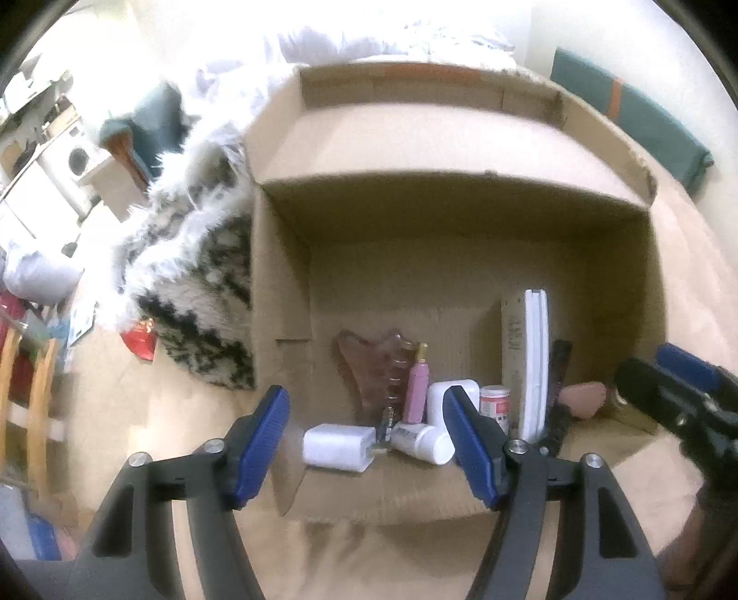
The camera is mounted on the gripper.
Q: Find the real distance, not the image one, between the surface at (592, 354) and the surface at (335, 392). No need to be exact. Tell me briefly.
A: ~25 cm
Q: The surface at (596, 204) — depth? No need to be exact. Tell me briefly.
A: 13 cm, roughly.
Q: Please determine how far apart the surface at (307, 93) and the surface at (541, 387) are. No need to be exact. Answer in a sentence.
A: My estimate is 33 cm.
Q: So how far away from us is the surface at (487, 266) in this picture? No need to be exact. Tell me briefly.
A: Around 22 cm.
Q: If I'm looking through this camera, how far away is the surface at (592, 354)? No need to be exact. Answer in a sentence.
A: The depth is 21 cm.
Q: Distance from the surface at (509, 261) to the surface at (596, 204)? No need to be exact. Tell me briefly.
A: Somewhere around 10 cm.
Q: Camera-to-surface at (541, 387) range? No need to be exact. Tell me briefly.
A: Roughly 18 cm from the viewpoint.
